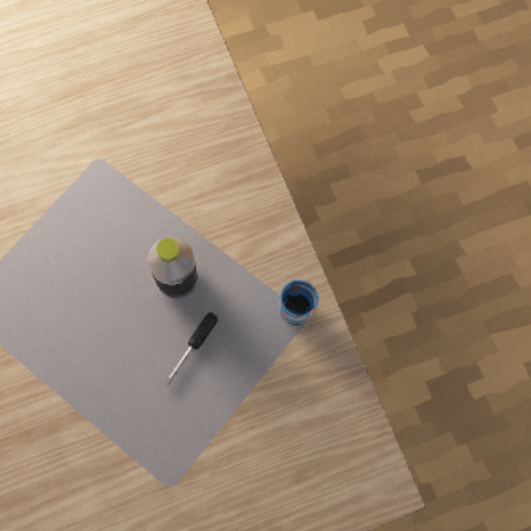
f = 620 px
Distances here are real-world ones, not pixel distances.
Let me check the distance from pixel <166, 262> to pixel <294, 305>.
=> 0.218m
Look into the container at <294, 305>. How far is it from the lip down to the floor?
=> 0.063m
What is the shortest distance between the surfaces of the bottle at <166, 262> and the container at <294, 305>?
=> 0.129m
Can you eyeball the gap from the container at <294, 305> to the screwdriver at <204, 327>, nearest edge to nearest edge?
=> 0.094m
